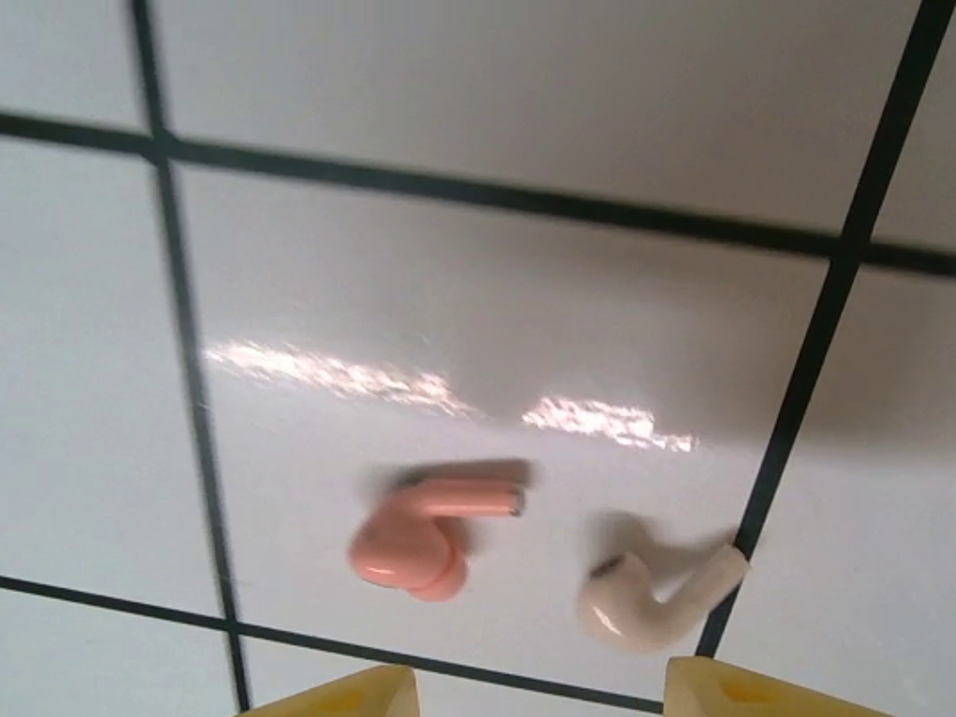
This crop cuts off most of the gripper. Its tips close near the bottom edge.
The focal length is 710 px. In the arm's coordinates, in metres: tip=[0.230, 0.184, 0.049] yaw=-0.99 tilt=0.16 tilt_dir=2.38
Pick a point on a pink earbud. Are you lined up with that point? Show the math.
Pink earbud: at (420, 540)
Where the gripper would land: (569, 522)
Offset right in the image ≈ -0.025 m
Offset up in the image ≈ 0.001 m
Image right, in the arm's axes = (cos(yaw), sin(yaw)) = (cos(-0.99), sin(-0.99)) = (0.549, -0.836)
Image up, in the arm's axes = (-sin(yaw), cos(yaw)) = (0.836, 0.549)
Move = offset right * image right + offset up * image up = -0.025 * (0.549, -0.836) + 0.001 * (0.836, 0.549) = (-0.013, 0.021) m
Goal = tip + move = (0.230, 0.184) + (-0.013, 0.021) = (0.217, 0.205) m
Distance to move = sqrt((-0.013)^2 + 0.021^2) = 0.025 m
Lined up (within 0.02 m)? 0.025 >= 0.02, so no
